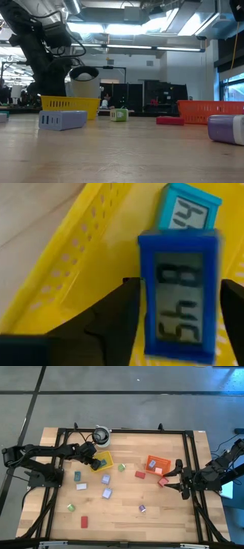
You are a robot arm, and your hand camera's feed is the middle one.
Q: What distance is the digit display at <180, 296> from the camera at? Reply in plain English.
A: I'd say 106 mm.
